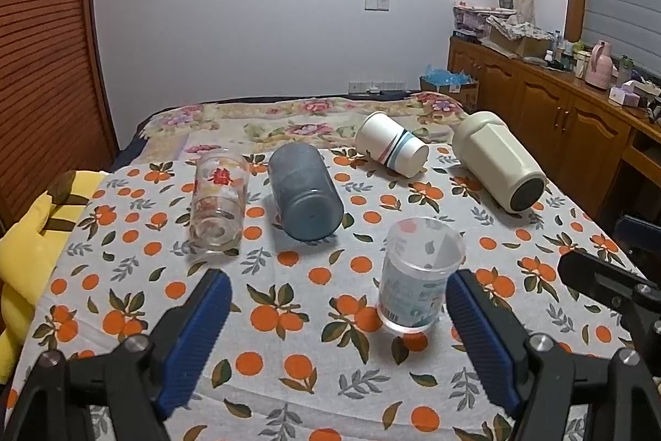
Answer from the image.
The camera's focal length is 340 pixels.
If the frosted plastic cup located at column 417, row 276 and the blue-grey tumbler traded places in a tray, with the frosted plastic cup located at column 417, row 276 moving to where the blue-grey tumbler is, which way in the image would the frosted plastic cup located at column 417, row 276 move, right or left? Left.
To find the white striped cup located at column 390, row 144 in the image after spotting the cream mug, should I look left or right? Left.
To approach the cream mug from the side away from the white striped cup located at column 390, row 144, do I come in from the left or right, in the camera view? Right.
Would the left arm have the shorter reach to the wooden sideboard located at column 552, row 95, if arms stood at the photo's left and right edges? No.
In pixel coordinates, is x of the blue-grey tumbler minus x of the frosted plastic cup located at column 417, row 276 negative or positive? Negative.
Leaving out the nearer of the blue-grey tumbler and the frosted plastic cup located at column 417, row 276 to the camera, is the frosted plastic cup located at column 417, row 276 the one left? No.
